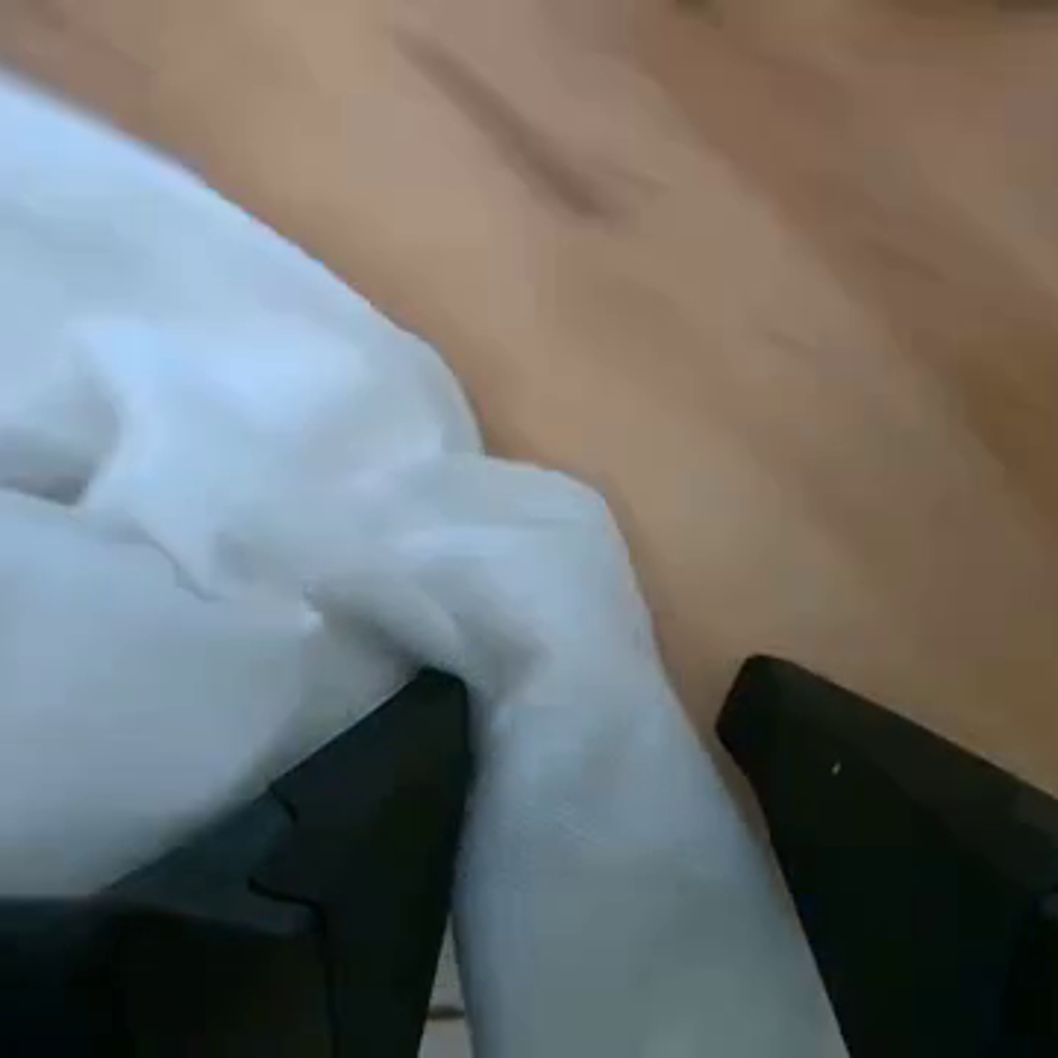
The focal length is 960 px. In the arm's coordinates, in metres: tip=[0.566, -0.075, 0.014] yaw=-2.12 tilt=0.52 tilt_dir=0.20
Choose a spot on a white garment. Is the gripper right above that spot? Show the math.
White garment: pixel (580, 794)
Going straight down, the gripper lands at: (630, 705)
Gap right in the picture ≈ -0.002 m
Gap up in the picture ≈ -0.008 m
Picture right, in the arm's axes = (cos(yaw), sin(yaw)) = (cos(-2.12), sin(-2.12)) = (-0.522, -0.853)
Picture up, in the arm's axes = (-sin(yaw), cos(yaw)) = (0.853, -0.522)
Move = gap right * picture right + gap up * picture up = -0.002 * (-0.522, -0.853) + (-0.008) * (0.853, -0.522) = (-0.006, 0.006) m
Goal = tip + move = (0.566, -0.075) + (-0.006, 0.006) = (0.560, -0.069) m
Length of the move = sqrt((-0.006)^2 + 0.006^2) = 0.008 m
Lined up (within 0.02 m)? 0.008 < 0.02, so yes
